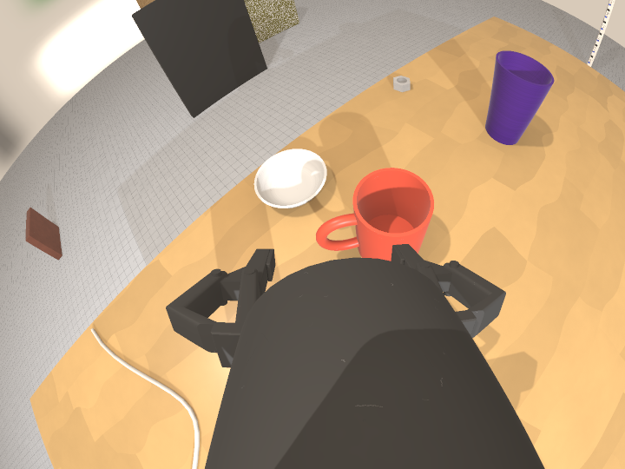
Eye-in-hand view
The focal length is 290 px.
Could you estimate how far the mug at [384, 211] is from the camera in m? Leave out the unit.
0.29
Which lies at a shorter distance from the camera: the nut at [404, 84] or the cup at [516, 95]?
cup
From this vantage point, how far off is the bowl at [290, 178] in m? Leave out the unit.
0.34
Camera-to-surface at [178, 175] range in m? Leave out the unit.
1.33
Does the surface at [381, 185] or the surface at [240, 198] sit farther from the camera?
surface at [240, 198]
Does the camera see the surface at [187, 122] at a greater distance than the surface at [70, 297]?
yep
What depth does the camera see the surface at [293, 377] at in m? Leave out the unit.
0.04
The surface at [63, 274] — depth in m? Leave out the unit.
1.21
